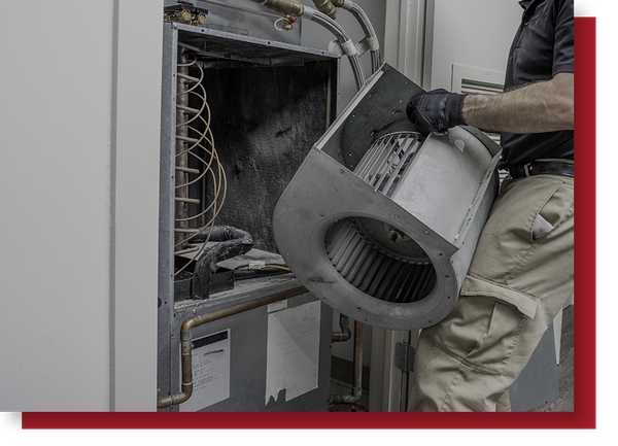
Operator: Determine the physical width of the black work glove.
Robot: Something like 11 cm.
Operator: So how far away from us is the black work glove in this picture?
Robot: 168 cm.
